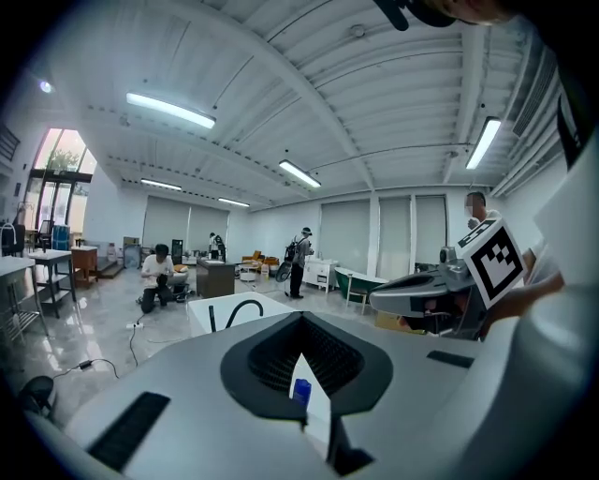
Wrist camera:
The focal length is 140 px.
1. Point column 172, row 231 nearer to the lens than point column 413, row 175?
no
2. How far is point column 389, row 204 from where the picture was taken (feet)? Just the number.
10.2
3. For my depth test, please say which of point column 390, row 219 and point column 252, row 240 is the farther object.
point column 252, row 240
